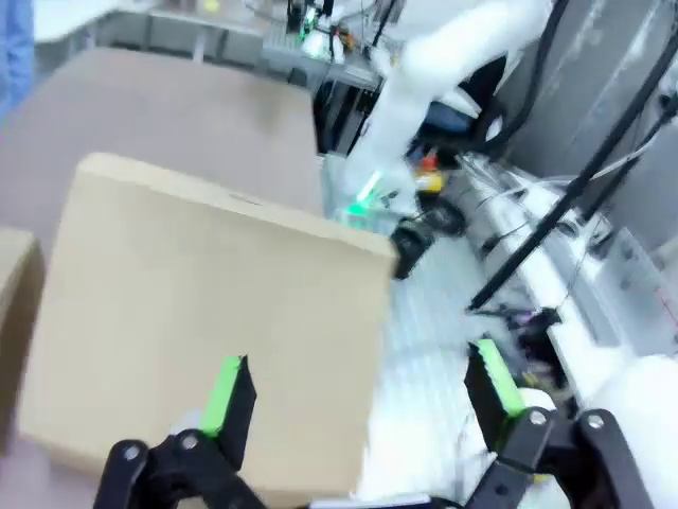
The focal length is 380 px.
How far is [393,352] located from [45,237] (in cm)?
55.4

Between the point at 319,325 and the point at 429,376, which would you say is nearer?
the point at 319,325

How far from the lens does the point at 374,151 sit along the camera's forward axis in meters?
0.826

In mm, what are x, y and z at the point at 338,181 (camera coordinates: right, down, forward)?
(-1, -190, 920)

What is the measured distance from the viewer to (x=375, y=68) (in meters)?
1.951

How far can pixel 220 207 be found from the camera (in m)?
0.230

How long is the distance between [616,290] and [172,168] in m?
0.998

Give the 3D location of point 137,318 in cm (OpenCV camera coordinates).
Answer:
(-12.3, 3.6, 21.1)

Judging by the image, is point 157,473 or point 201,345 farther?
point 201,345

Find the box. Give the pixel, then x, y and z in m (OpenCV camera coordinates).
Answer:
(202,329), at (-0.084, 0.043, 0.225)

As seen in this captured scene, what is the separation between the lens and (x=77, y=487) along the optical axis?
0.216 m

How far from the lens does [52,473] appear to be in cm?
21.1

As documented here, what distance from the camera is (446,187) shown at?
1.065 meters

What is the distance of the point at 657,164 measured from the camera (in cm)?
170.4

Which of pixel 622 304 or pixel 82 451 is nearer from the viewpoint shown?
pixel 82 451

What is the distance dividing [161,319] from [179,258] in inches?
1.55

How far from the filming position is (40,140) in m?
0.442

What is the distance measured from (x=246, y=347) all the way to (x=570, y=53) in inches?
119.36
